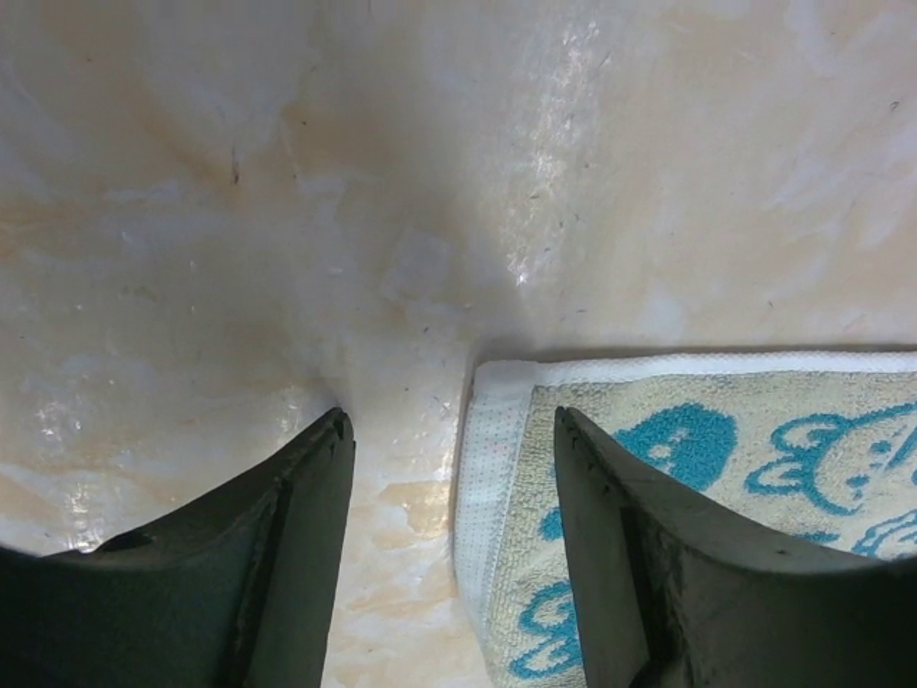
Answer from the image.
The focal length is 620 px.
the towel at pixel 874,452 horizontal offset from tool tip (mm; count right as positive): +143
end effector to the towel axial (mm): 25
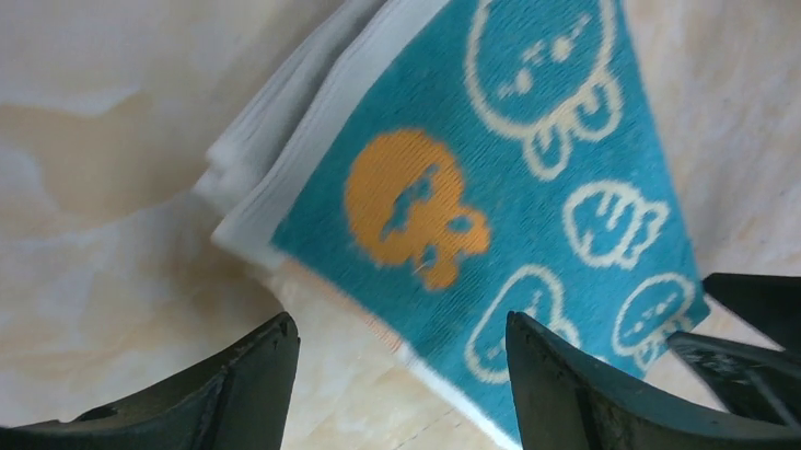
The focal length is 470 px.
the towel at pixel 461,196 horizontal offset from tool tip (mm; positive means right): +20
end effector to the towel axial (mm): 35
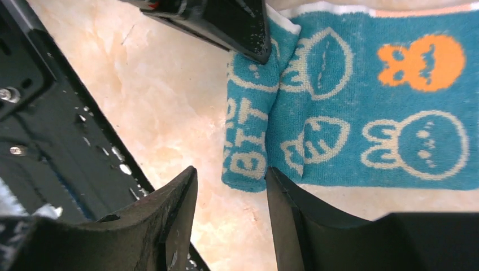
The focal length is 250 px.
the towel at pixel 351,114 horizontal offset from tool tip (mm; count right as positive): +88
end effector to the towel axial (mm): 50
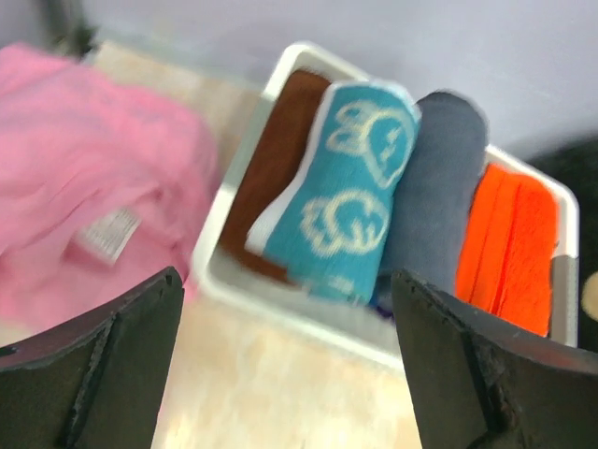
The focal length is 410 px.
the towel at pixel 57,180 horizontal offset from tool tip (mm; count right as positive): -132
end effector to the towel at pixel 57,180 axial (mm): 87
